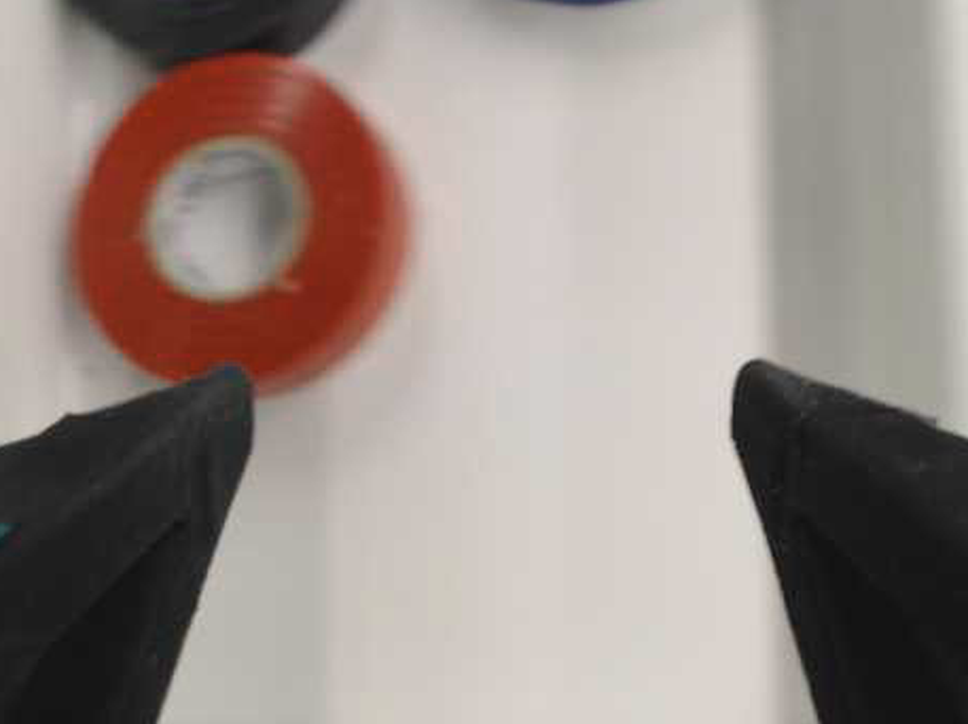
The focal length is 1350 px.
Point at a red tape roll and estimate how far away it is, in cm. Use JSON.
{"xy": [257, 104], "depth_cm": 28.7}
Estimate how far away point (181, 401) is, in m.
0.14
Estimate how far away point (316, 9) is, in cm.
29.8
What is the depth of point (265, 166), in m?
0.30
